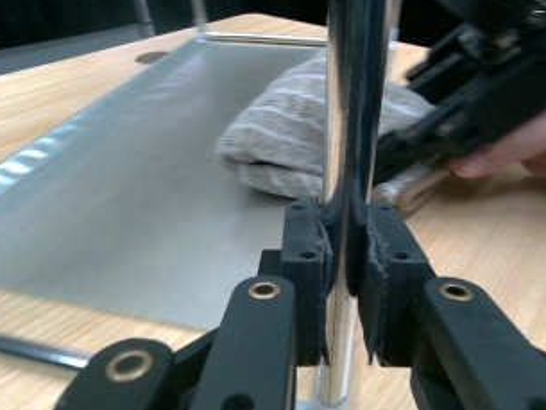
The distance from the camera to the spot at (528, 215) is 9.2 inches.
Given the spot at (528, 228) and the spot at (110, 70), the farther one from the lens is the spot at (110, 70).
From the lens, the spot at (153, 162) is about 12.0 inches away.
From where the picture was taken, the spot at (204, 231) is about 9.4 inches away.
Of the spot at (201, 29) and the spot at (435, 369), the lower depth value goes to the spot at (435, 369).
